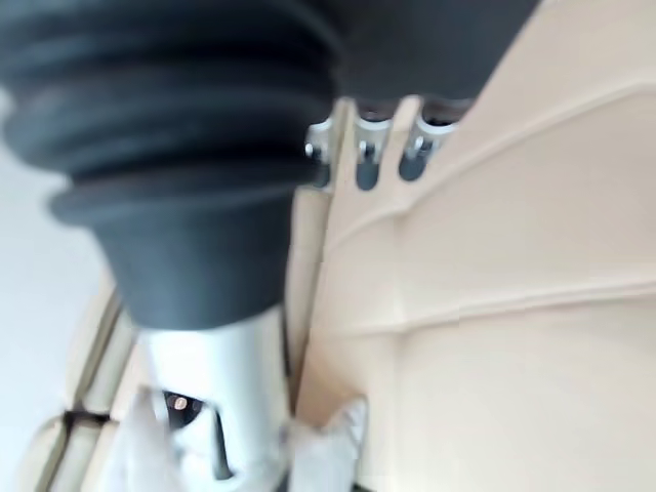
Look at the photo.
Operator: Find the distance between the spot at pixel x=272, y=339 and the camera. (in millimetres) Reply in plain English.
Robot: Measured from the camera, the spot at pixel x=272, y=339 is 82 millimetres away.
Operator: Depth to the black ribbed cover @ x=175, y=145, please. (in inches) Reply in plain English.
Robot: The camera sees the black ribbed cover @ x=175, y=145 at a depth of 2.1 inches.
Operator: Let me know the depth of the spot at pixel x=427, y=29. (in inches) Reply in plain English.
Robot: The spot at pixel x=427, y=29 sits 2.5 inches from the camera.
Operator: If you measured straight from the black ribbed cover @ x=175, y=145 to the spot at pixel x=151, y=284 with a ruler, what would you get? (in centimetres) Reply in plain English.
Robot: The vector from the black ribbed cover @ x=175, y=145 to the spot at pixel x=151, y=284 has a length of 3.0 centimetres.
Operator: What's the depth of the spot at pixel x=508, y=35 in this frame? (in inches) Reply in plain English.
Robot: The z-distance from the camera to the spot at pixel x=508, y=35 is 2.7 inches.
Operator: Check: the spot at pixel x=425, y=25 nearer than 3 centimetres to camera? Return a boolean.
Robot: false
